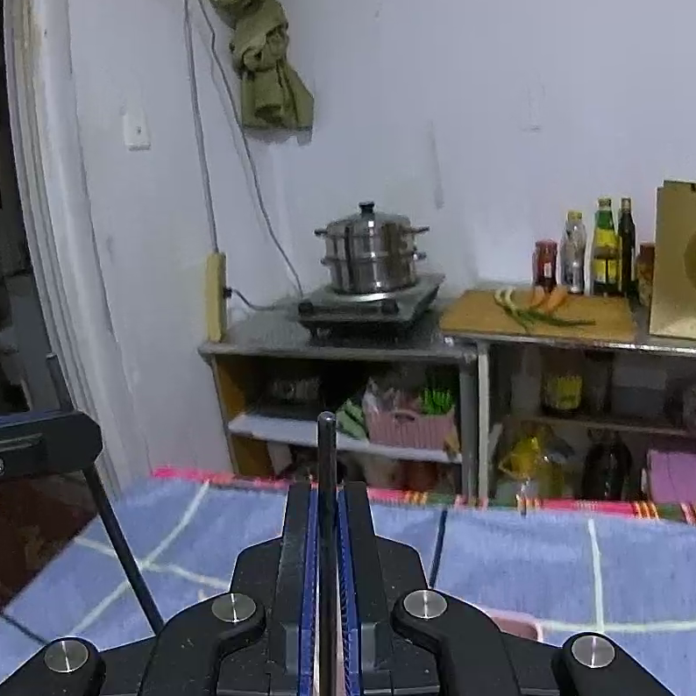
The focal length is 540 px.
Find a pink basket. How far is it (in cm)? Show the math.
Location: (400, 430)
Opposite edges: (368, 431), (456, 429)
Apparent span = √((456 − 368)² + (431 − 429)²) = 88 px
True span ≈ 22.2 cm
Depth = focal length × true span / apparent span = 540 × 22.2 / 88 = 136.2 cm
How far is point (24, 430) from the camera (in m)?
0.142
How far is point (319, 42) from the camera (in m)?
1.491
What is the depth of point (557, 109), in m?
1.263
